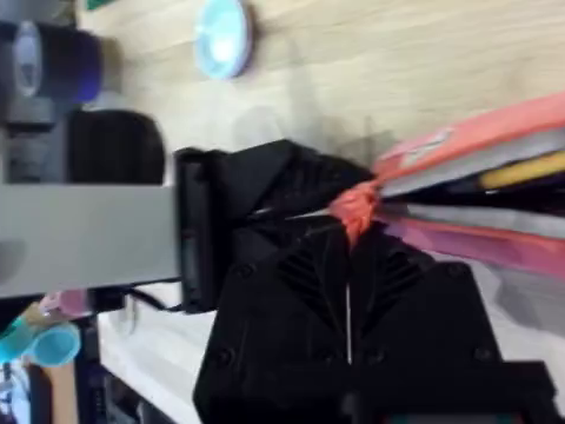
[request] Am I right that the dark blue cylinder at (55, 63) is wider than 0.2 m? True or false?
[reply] false
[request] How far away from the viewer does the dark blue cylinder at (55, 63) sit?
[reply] 0.548 m
